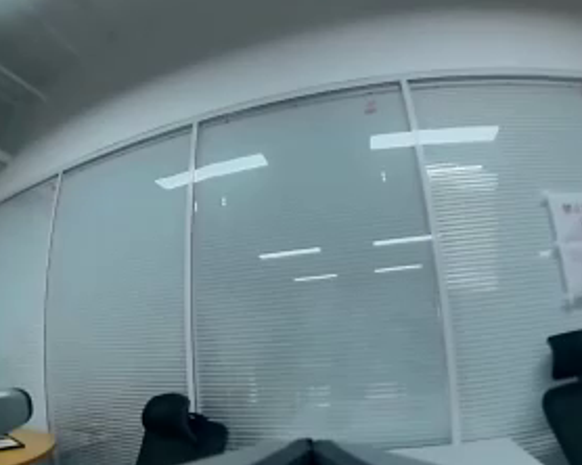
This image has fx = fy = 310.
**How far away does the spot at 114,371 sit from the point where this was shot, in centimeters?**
Maybe 138.7 centimeters.

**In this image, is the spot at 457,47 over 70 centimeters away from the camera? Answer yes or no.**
yes

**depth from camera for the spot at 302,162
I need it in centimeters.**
That's 147.5 centimeters.

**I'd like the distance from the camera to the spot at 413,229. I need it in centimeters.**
It's about 124.2 centimeters away.

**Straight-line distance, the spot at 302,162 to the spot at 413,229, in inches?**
Around 23.3 inches.

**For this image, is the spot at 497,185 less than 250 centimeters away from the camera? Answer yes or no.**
yes

